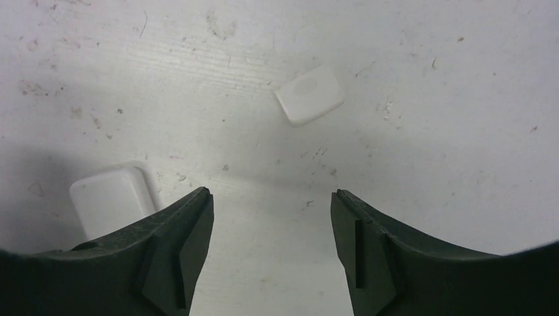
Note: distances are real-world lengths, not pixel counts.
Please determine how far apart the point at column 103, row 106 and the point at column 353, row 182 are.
21.3 centimeters

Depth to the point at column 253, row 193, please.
24.4 centimeters

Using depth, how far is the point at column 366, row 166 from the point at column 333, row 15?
12.6 centimeters

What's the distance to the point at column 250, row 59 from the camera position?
22.5 centimeters

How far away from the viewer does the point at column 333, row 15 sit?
22.4 centimeters

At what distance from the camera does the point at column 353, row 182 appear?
24.8 centimeters

